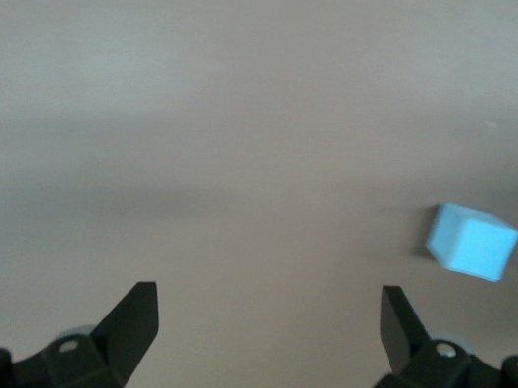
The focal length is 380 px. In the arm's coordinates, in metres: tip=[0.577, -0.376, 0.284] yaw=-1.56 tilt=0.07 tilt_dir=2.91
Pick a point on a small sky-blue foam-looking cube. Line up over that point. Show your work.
Small sky-blue foam-looking cube: pixel (470, 241)
Spot straight below the gripper: (288, 178)
Offset right in the picture ~ 0.187 m
Offset up in the picture ~ -0.055 m
Picture right, in the arm's axes = (cos(yaw), sin(yaw)) = (cos(-1.56), sin(-1.56)) = (0.011, -1.000)
Picture up, in the arm's axes = (-sin(yaw), cos(yaw)) = (1.000, 0.011)
Move = offset right * picture right + offset up * picture up = 0.187 * (0.011, -1.000) + (-0.055) * (1.000, 0.011) = (-0.053, -0.188) m
New position = tip + move = (0.577, -0.376) + (-0.053, -0.188) = (0.524, -0.564) m
Distance to move = sqrt((-0.053)**2 + (-0.188)**2) = 0.195 m
Lined up already (within 0.02 m)? 0.195 >= 0.02, so no
